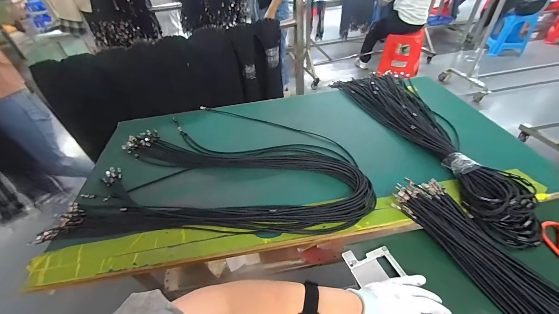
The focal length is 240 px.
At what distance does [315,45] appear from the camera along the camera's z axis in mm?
2448

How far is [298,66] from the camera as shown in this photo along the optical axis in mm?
1390

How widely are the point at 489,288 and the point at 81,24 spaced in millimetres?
2208

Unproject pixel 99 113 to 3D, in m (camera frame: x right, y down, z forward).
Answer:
(-0.814, -0.199, 1.098)

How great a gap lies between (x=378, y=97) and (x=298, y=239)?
572mm

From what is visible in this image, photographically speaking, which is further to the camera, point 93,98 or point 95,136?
point 95,136

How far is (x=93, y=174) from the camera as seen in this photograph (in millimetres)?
701

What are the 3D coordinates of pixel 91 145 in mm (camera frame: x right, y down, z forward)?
(-912, -56, 1179)

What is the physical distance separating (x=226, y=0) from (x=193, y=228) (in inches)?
59.88

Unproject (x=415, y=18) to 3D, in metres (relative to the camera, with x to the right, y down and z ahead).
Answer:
(1.209, -1.229, 2.155)

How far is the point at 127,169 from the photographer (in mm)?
699

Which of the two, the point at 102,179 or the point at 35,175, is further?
the point at 35,175

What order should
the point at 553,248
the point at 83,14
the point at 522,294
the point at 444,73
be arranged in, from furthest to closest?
1. the point at 444,73
2. the point at 83,14
3. the point at 553,248
4. the point at 522,294

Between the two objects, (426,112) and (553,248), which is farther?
(426,112)

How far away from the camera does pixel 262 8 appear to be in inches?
76.95

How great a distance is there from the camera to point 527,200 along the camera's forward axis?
0.483 meters

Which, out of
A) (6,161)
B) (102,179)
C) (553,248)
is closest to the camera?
(553,248)

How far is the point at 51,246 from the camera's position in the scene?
0.538m

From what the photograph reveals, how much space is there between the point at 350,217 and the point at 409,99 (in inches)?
20.23

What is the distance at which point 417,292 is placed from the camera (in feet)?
1.323

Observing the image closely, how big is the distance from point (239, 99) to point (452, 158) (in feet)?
3.075

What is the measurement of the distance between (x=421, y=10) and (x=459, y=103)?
6.113 feet

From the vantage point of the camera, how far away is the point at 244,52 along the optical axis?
110.5 cm
